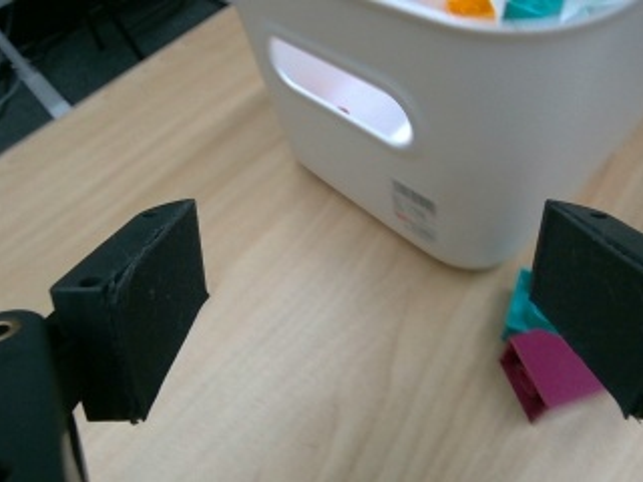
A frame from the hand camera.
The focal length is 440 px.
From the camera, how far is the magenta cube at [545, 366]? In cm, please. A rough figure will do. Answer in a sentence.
The estimated depth of the magenta cube at [545, 366] from the camera is 17 cm.
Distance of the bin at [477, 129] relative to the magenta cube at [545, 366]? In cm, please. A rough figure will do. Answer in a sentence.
The estimated distance from the bin at [477, 129] to the magenta cube at [545, 366] is 10 cm.
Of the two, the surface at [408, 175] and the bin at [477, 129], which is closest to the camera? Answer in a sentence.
The nearer to the camera, of the surface at [408, 175] and the bin at [477, 129], is the bin at [477, 129].
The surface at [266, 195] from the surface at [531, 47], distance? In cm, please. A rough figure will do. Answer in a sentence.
Measured point to point, the surface at [266, 195] and the surface at [531, 47] are 20 cm apart.
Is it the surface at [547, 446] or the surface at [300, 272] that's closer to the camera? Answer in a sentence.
Of the surface at [547, 446] and the surface at [300, 272], the one in front from the camera's view is the surface at [547, 446].
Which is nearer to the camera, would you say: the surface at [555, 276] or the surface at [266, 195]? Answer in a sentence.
Comparing how far the surface at [555, 276] and the surface at [266, 195] are from the camera, the nearer is the surface at [555, 276].
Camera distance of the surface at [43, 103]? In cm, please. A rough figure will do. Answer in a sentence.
From where the picture was taken, the surface at [43, 103] is about 159 cm away.
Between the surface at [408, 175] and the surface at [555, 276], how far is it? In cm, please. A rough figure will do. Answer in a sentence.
The vector from the surface at [555, 276] to the surface at [408, 175] has a length of 10 cm.
